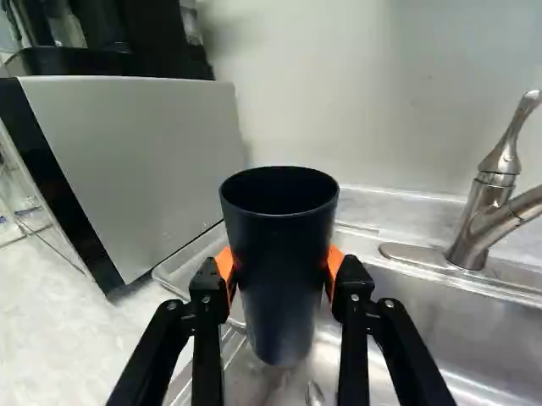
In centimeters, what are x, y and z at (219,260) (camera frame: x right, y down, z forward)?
(-4.4, 3.7, 15.2)

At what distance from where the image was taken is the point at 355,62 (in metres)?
0.387

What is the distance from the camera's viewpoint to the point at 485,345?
1.092 feet

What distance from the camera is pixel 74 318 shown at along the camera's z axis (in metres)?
0.310

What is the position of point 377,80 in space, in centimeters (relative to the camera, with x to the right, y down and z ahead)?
(18.9, -25.1, 38.3)

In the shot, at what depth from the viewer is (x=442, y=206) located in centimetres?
40.1

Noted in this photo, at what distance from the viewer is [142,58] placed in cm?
31.0

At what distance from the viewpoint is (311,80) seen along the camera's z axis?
1.432 feet

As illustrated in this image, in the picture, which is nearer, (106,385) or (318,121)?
(106,385)

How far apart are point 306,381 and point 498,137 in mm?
563

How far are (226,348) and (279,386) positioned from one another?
0.094m

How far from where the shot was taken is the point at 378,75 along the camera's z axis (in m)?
0.378

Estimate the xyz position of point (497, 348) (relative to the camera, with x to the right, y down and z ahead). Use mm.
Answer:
(370, 232, 325)

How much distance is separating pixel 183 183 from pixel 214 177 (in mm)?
81

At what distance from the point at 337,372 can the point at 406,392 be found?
0.397 meters

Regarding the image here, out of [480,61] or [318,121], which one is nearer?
[480,61]

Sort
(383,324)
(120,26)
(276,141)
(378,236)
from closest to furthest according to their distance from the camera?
(383,324), (120,26), (378,236), (276,141)

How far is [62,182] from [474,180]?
55.6 centimetres

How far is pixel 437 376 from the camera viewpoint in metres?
0.083

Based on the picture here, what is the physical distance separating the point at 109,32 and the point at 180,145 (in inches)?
6.92

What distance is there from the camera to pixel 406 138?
402 mm

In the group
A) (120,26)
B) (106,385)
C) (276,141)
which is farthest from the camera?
(276,141)

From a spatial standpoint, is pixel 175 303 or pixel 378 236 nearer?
pixel 175 303
